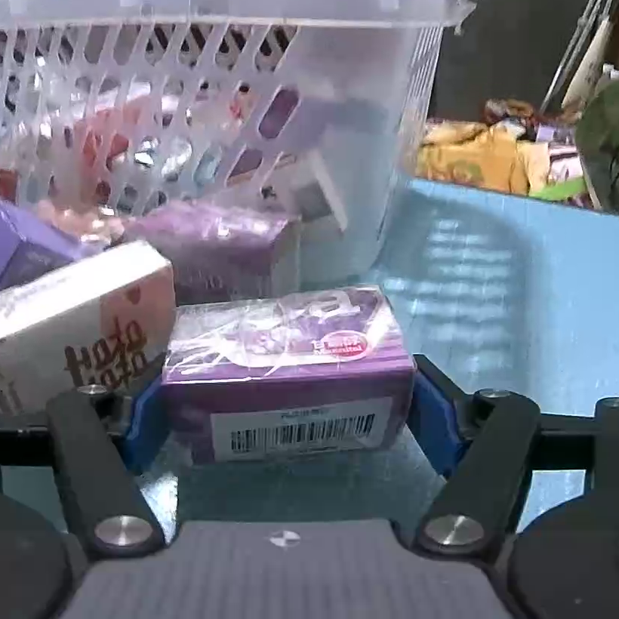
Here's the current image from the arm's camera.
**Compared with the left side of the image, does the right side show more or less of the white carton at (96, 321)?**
less

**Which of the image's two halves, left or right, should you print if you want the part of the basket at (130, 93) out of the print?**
right

